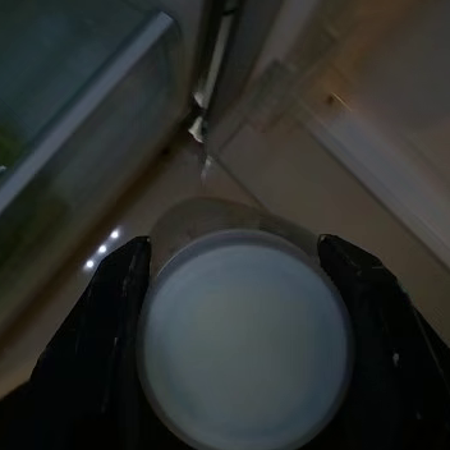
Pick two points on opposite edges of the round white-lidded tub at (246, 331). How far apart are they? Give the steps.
Actual size ~ 3.6 cm
Opposite edges: (139, 319), (353, 344)
Size in the image = sqrt((353 - 139)**2 + (344 - 319)**2) = 215 px
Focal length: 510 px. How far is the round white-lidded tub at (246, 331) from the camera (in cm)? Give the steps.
Distance from the camera = focal length * actual size / size in the image = 510 * 3.6 / 215 = 8.5 cm
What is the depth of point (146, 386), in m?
0.084
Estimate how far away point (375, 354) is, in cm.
7.8
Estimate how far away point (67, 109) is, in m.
0.378
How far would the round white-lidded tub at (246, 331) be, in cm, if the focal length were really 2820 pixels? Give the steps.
Distance from the camera = focal length * actual size / size in the image = 2820 * 3.6 / 215 = 47.2 cm
